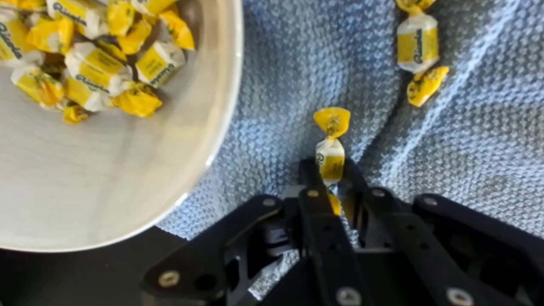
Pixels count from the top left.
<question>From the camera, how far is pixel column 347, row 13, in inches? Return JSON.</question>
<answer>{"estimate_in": 5.6}</answer>
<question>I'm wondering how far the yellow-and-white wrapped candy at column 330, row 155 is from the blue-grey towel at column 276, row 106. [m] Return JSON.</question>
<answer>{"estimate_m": 0.037}</answer>
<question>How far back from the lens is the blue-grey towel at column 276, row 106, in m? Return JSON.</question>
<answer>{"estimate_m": 0.146}</answer>
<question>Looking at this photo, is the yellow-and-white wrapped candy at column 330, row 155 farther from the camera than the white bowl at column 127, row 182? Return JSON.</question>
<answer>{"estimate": true}</answer>
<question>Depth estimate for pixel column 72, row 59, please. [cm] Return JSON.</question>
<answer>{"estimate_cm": 13.0}</answer>
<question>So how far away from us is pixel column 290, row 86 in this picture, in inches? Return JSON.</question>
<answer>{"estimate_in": 5.7}</answer>
